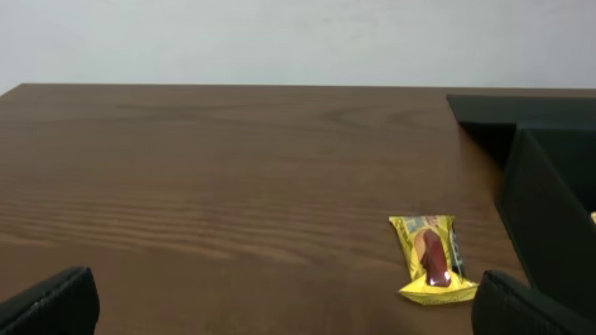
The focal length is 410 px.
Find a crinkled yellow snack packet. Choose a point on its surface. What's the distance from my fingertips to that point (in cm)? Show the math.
Where the fingertips would meet: at (278, 289), depth: about 9.5 cm
Crinkled yellow snack packet: at (440, 285), depth: about 27.1 cm
Forward = object depth - fingertip depth = 27.1 - 9.5 = 17.6 cm
Right of the fingertips: about 10.5 cm
Down from the fingertips: about 5.9 cm
Straight-line distance = sqrt(forward^2 + right^2 + down^2) = sqrt(17.6^2 + 10.5^2 + 5.9^2) = 21.3 cm
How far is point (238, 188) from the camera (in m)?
0.409
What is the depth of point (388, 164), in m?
0.435
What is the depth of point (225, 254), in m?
0.333
